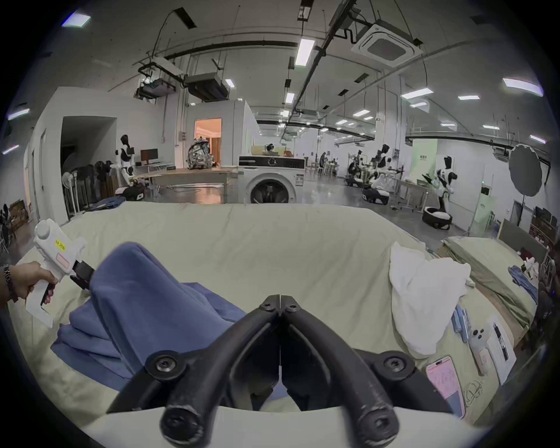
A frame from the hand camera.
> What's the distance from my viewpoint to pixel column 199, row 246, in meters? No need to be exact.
Pixel column 199, row 246 sits about 0.5 m away.
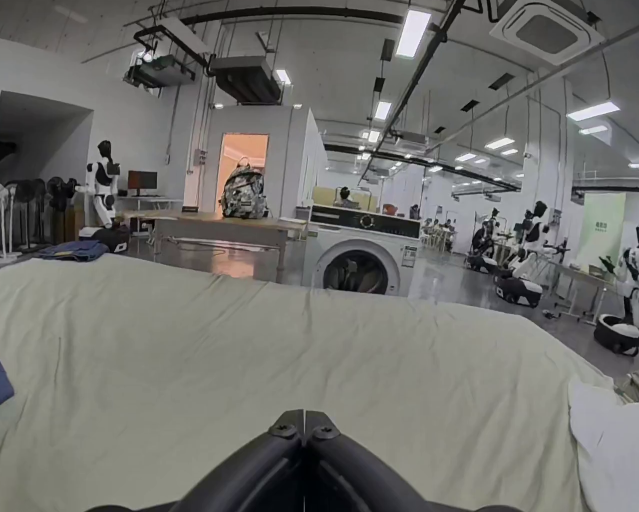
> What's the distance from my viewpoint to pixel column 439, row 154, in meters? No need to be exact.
Pixel column 439, row 154 sits about 7.5 m away.
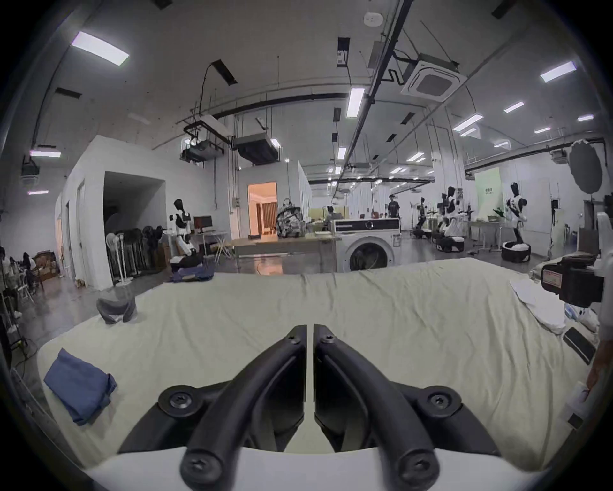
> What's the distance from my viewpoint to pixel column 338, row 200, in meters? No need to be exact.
Pixel column 338, row 200 sits about 7.8 m away.
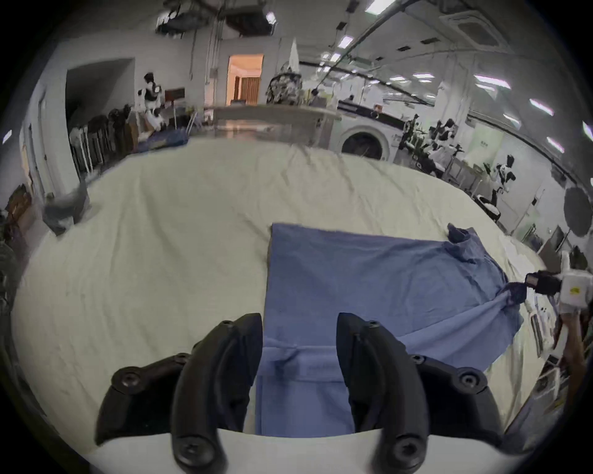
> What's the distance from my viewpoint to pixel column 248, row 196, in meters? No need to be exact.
Pixel column 248, row 196 sits about 0.4 m away.
